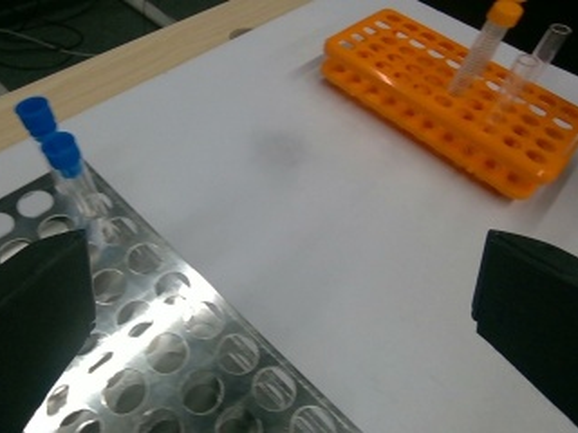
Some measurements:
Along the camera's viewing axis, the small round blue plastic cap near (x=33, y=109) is 19 centimeters out.
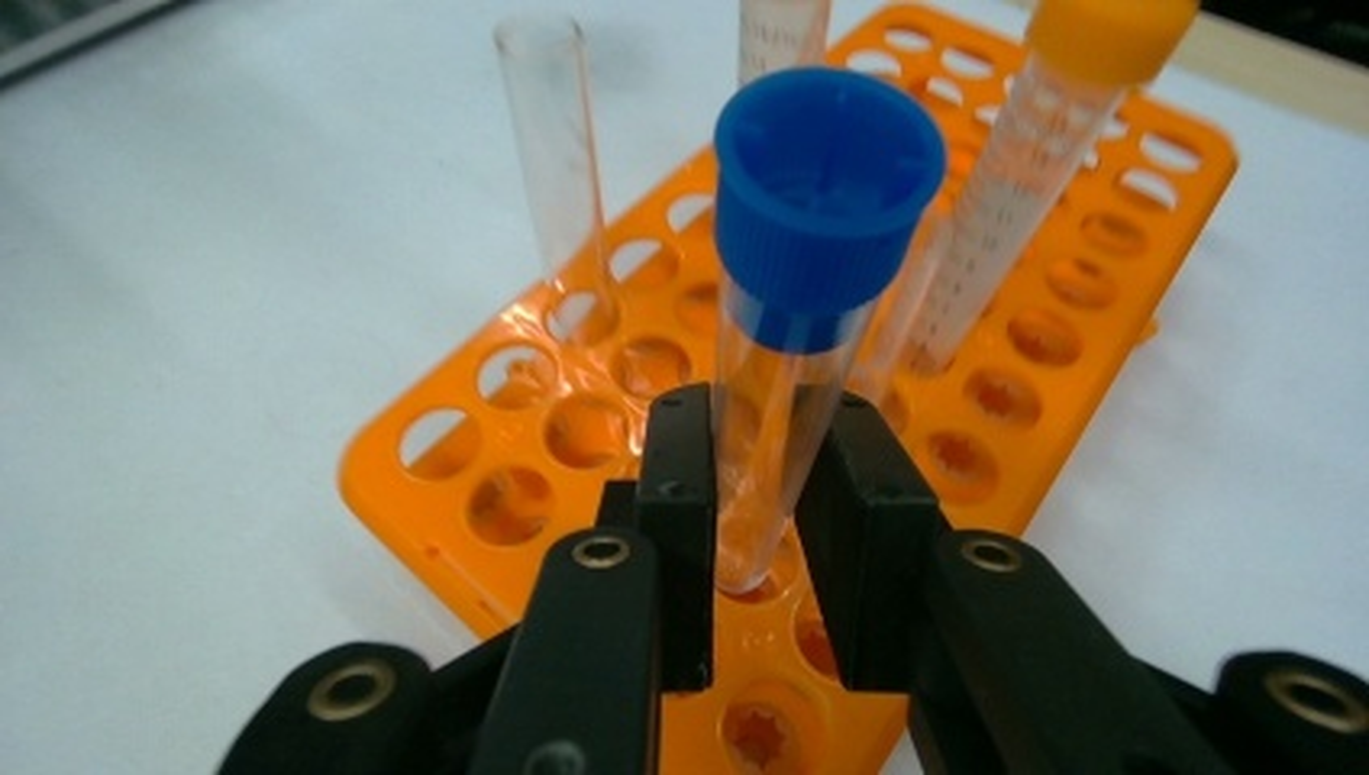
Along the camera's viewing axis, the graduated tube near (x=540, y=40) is 12 centimeters out.
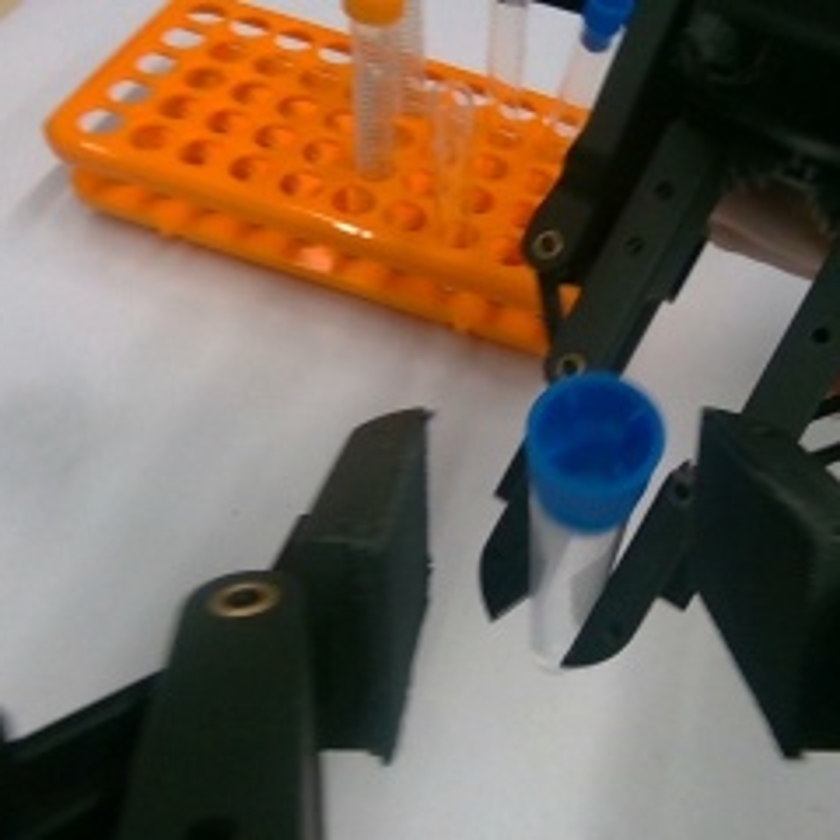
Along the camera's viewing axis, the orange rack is 32 centimeters out.
